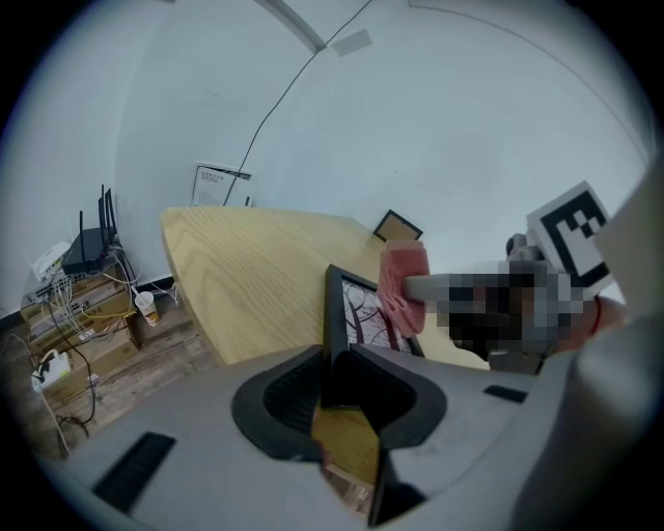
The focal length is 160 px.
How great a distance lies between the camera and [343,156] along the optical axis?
584 millimetres

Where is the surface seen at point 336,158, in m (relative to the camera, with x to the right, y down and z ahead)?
(0.016, -0.463, 0.600)

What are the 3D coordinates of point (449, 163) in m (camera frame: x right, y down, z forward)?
(0.405, -0.353, 0.411)

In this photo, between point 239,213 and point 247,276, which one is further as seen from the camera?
point 239,213

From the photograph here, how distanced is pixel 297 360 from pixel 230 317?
0.190ft

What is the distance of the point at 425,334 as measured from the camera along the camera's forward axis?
0.206 m

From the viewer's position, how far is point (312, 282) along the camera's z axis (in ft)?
0.577

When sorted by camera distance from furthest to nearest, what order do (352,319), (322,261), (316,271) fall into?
(322,261), (316,271), (352,319)

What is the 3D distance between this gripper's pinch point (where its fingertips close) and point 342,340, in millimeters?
21

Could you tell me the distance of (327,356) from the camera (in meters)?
0.112

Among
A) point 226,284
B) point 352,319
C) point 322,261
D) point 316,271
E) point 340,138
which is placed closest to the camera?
point 226,284

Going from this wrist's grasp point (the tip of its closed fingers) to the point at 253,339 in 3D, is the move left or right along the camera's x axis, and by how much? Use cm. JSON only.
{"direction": "left", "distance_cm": 6.2}

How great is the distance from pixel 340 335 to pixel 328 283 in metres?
0.060

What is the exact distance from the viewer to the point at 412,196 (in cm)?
50.5

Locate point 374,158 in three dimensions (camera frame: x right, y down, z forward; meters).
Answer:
(0.161, -0.419, 0.533)

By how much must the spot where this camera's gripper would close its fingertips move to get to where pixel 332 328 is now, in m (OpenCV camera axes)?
(-0.008, -0.001, 0.013)

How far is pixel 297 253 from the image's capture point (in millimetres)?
208

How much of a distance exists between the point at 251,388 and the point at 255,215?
0.248m

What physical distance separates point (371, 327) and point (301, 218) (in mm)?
264

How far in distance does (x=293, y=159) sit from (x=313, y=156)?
0.129m

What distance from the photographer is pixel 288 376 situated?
64 mm

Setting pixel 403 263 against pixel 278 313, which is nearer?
pixel 278 313

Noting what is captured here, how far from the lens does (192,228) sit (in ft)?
0.459

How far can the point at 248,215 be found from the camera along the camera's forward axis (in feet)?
0.740

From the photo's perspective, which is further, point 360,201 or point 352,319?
point 360,201

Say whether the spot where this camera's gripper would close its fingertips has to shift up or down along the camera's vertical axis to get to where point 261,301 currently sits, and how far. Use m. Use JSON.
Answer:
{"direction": "up", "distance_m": 0.023}

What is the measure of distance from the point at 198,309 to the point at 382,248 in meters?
0.463
